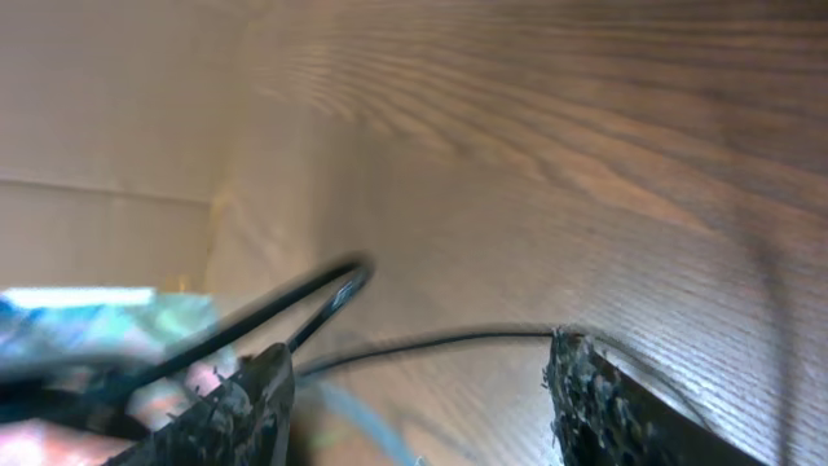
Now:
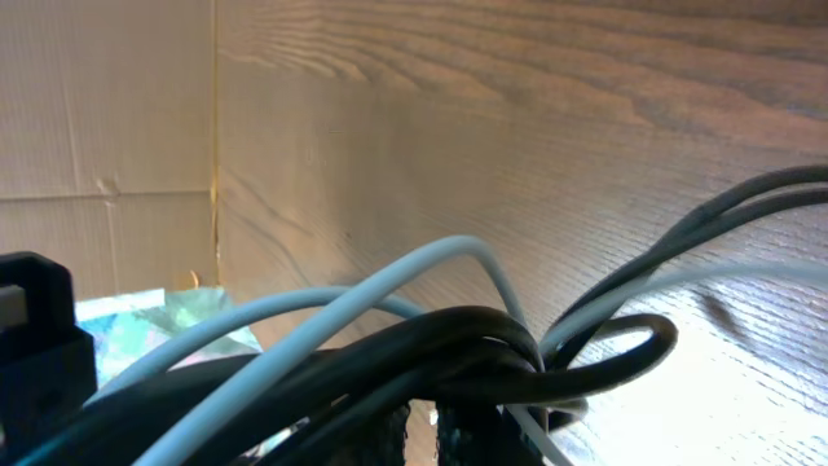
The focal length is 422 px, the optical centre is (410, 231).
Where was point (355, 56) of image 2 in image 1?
[350, 101]
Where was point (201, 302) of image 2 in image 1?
[184, 307]
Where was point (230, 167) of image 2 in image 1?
[235, 184]
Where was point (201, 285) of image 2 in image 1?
[187, 291]
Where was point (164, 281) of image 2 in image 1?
[157, 280]
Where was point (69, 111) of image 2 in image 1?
[101, 115]
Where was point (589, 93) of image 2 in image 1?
[511, 153]
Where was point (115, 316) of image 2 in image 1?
[101, 308]
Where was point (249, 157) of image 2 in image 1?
[252, 177]
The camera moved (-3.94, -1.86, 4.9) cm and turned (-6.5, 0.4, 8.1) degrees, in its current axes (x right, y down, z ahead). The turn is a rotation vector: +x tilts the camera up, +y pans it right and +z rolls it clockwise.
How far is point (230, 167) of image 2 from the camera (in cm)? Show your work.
Match in image 1: (235, 184)
Lens distortion: small
Without the rotation = (235, 184) rotated by (6.5, -0.4, -8.1) degrees = (220, 161)
Disparity in x = 220 - 230 = -10 px
Pixels from centre = 220 - 410 = -190 px
Depth = (focal length · move right - pixels from centre · move ahead) / disparity = (422 · (-3.94) - (-190) · 4.9) / (-10) = (-1662.68 - (-931)) / (-10) = -731.68 / (-10) = 73.2 cm
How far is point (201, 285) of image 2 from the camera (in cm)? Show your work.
Match in image 1: (187, 291)
Lens distortion: small
Without the rotation = (187, 291) rotated by (6.5, -0.4, -8.1) degrees = (194, 274)
Disparity in y = 274 - 285 = -11 px
Pixels from centre = 274 - 231 = 43 px
Depth = (focal length · move down - pixels from centre · move ahead) / disparity = (422 · (-1.86) - 43 · 4.9) / (-11) = (-784.92 - 210.7) / (-11) = -995.62 / (-11) = 90.5 cm
